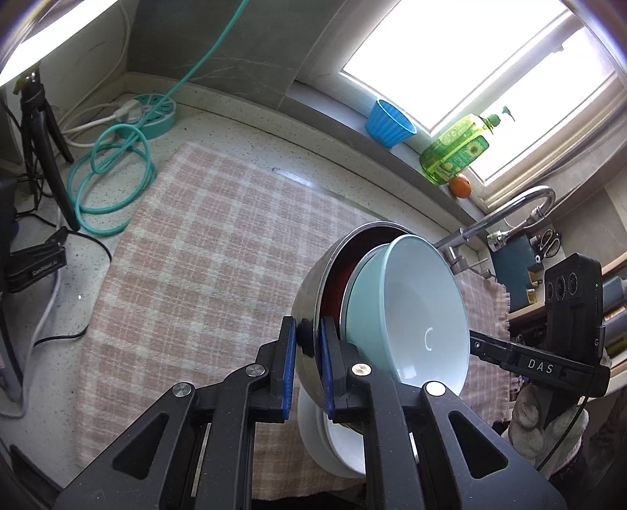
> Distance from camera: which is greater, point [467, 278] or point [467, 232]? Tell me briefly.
Point [467, 278] is further away.
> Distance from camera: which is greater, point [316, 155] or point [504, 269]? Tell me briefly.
Point [504, 269] is further away.
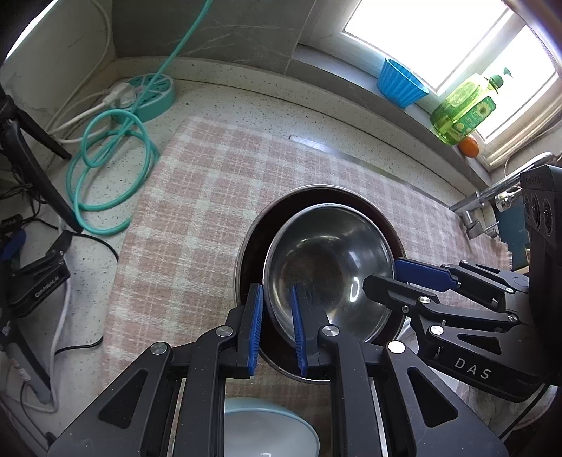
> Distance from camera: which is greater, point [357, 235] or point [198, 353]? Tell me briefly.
Point [357, 235] is further away.
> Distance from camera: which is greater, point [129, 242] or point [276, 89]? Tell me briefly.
Point [276, 89] is further away.
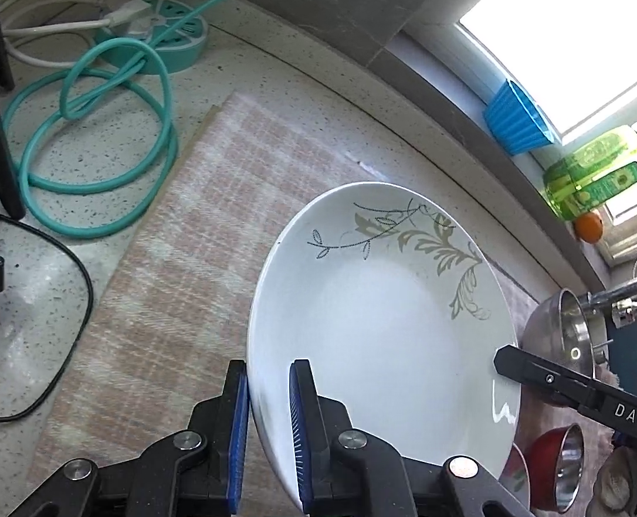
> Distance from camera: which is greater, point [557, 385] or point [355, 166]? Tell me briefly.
Point [355, 166] is further away.
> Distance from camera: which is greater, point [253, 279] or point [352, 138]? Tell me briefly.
Point [352, 138] is further away.
